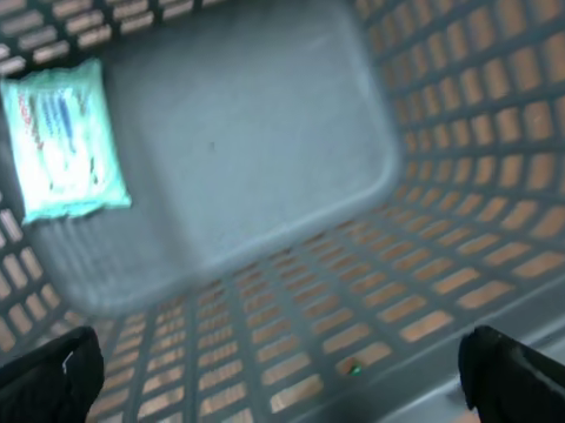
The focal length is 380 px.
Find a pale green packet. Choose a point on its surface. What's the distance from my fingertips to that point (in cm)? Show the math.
Where the fingertips would meet: pixel (282, 347), depth ≈ 9.5 cm
Pale green packet: pixel (54, 101), depth ≈ 32.2 cm
Ahead = object depth - fingertip depth = 32.2 - 9.5 = 22.7 cm
Right of the fingertips ≈ -19.6 cm
Down from the fingertips ≈ -12.8 cm
Total distance = sqrt(ahead^2 + right^2 + down^2) = sqrt(22.7^2 + (-19.6)^2 + (-12.8)^2) = 32.6 cm
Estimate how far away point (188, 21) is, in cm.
34.2
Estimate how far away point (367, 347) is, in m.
0.193
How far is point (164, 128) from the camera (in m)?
0.346
